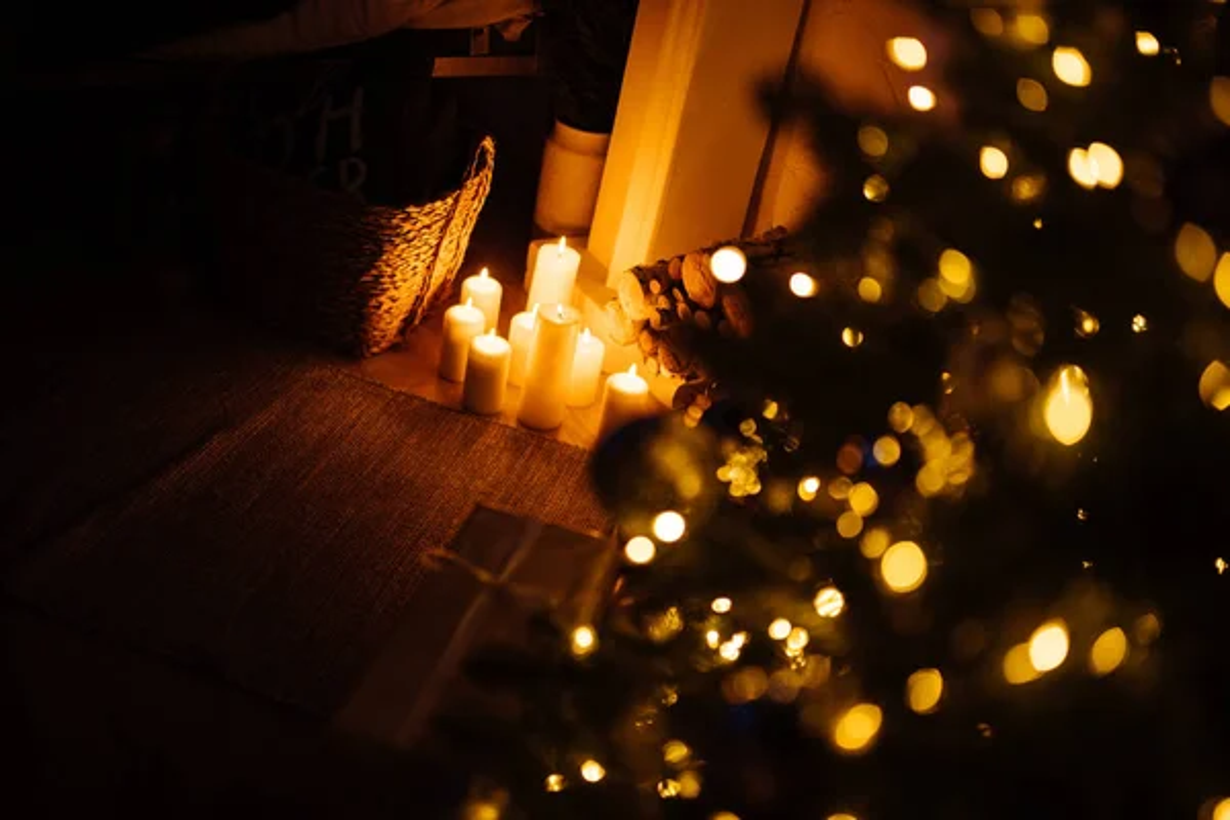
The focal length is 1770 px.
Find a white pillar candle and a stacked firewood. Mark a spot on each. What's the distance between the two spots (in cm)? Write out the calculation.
White pillar candle: at (550, 367), depth ≈ 252.4 cm
Stacked firewood: at (685, 304), depth ≈ 244.9 cm
Difference in the image plane ≈ 20.9 cm
Depth difference = 252.4 − 244.9 = 7.5 cm
Distance = √(difference in the image plane² + depth difference²) = √(20.9² + 7.5²) = 22.2 cm
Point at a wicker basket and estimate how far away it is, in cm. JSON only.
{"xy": [339, 253], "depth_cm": 250.2}
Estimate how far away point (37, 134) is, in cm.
272.6
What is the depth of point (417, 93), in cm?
255.7
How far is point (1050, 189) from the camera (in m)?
1.580
